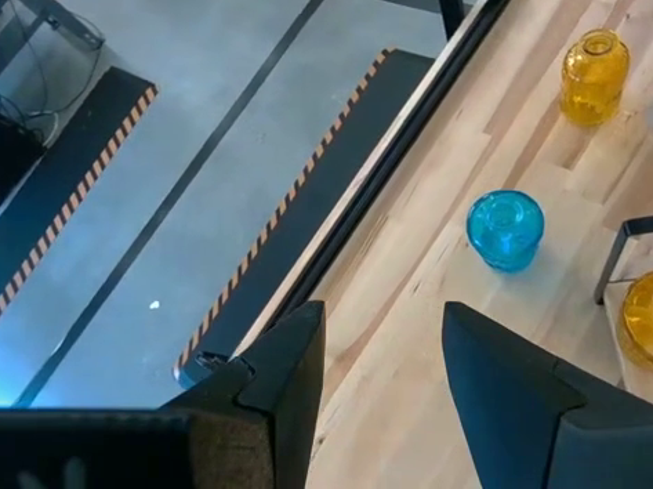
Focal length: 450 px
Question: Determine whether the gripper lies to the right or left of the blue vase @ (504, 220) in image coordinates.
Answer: Left

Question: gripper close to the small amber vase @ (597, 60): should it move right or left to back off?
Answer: Left

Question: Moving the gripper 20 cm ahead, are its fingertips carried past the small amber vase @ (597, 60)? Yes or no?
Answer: No

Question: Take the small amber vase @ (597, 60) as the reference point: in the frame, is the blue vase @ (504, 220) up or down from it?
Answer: Down

